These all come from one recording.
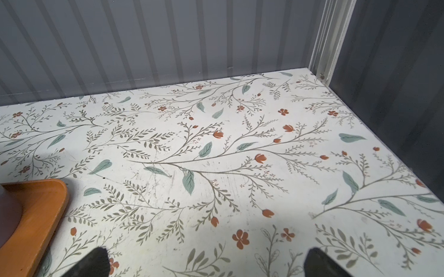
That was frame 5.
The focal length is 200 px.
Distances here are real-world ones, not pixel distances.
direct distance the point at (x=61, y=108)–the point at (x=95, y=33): 0.16 m
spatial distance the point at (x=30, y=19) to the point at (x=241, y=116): 0.43 m
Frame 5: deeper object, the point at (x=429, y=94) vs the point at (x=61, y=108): the point at (x=61, y=108)
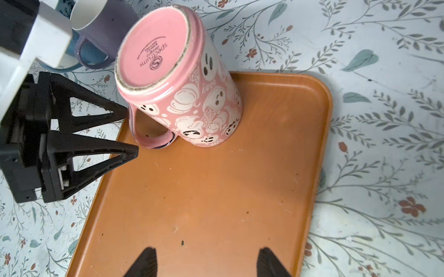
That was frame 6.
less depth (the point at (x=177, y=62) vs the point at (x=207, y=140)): the point at (x=177, y=62)
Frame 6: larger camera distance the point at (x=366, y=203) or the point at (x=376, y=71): the point at (x=376, y=71)
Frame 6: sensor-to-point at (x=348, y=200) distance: 0.19 m
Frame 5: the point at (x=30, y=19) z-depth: 0.35 m
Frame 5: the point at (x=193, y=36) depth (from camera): 0.41 m
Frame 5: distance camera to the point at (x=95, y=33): 0.38 m
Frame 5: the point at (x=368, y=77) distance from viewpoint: 0.36 m
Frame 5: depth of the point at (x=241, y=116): 0.34 m
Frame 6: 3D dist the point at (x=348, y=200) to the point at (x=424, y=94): 0.11 m
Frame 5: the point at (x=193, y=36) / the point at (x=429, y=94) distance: 0.37 m
